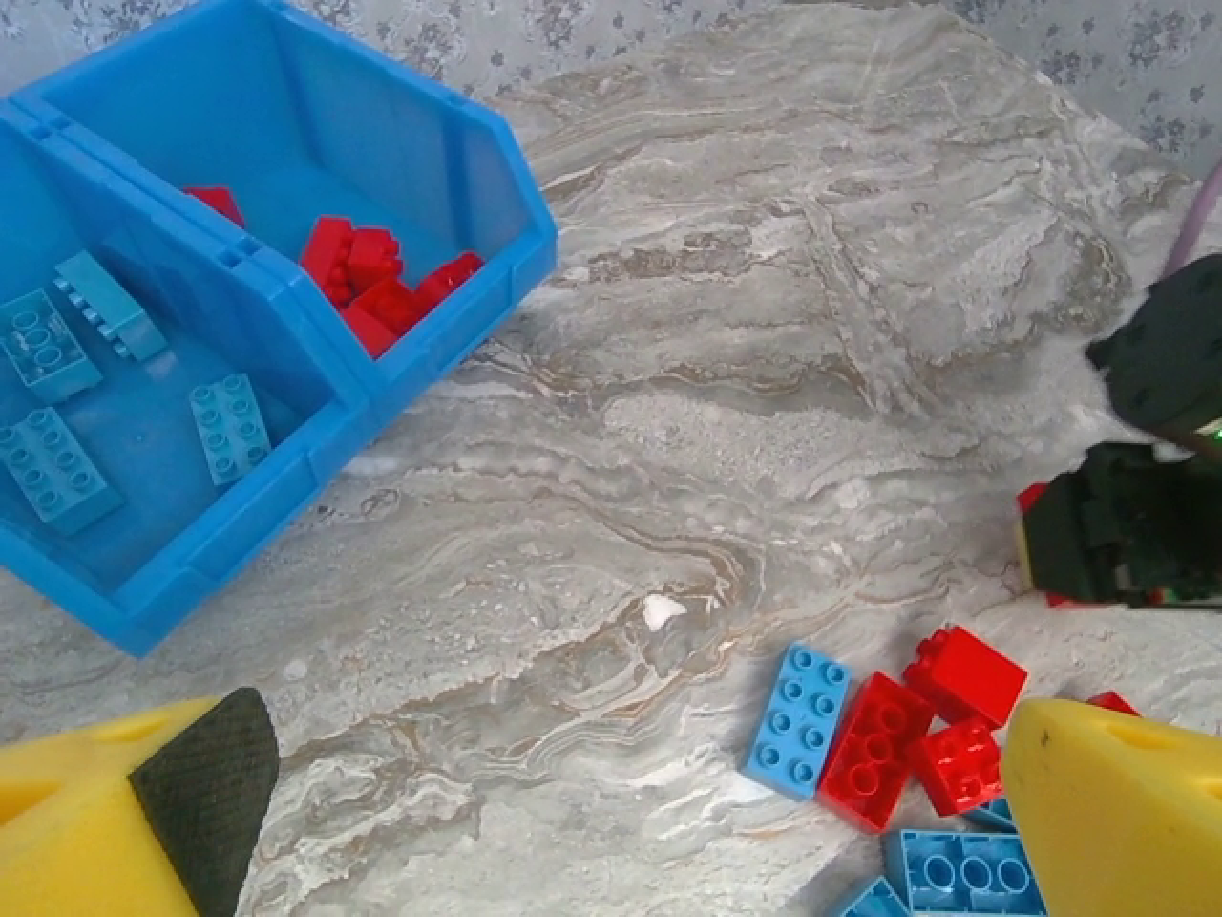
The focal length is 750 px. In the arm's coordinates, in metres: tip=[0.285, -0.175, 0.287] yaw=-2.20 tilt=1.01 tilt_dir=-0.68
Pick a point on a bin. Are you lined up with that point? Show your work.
Bin: at (478, 182)
Spot straight below the gripper: (589, 878)
Error right in the picture ≈ -0.074 m
Error up in the picture ≈ 0.346 m
Picture right, in the arm's axes = (cos(yaw), sin(yaw)) = (cos(-2.20), sin(-2.20)) = (-0.589, -0.808)
Picture up, in the arm's axes = (-sin(yaw), cos(yaw)) = (0.808, -0.589)
Move = error right * picture right + error up * picture up = -0.074 * (-0.589, -0.808) + 0.346 * (0.808, -0.589) = (0.323, -0.144) m
New position = tip + move = (0.285, -0.175) + (0.323, -0.144) = (0.608, -0.319) m
Length of the move = sqrt(0.323^2 + (-0.144)^2) = 0.354 m
Lined up (within 0.02 m)? 0.354 >= 0.02, so no
